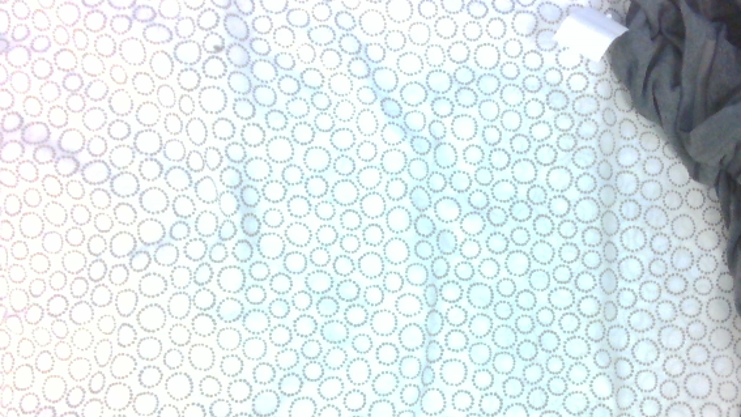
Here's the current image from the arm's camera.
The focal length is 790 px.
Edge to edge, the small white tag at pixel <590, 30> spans 3 cm.
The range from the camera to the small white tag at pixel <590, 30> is 49 cm.
